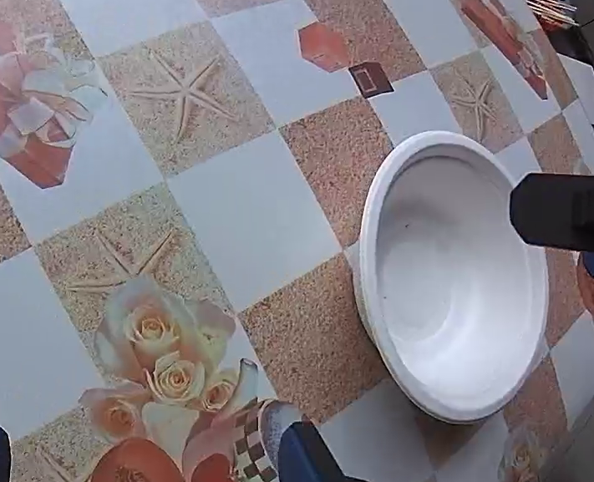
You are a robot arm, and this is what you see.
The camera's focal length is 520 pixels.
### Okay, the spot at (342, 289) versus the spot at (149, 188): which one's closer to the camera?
the spot at (149, 188)

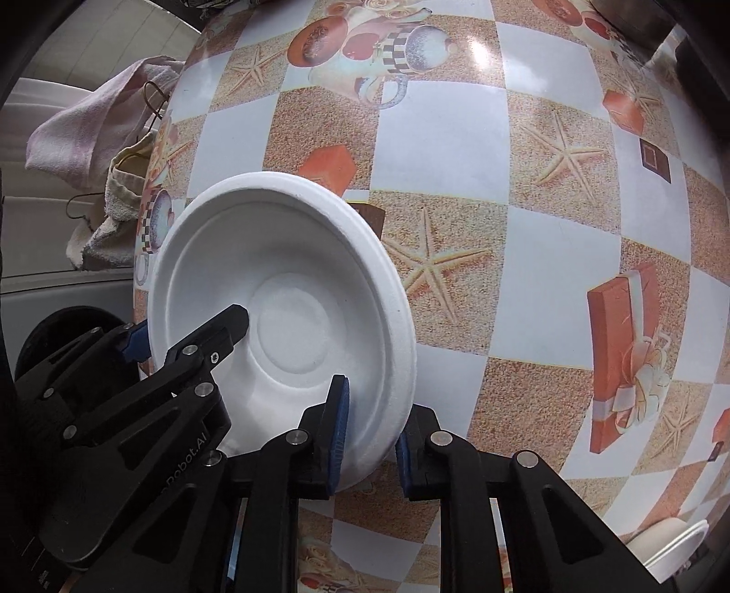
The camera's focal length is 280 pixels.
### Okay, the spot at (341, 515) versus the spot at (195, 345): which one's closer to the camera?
the spot at (195, 345)

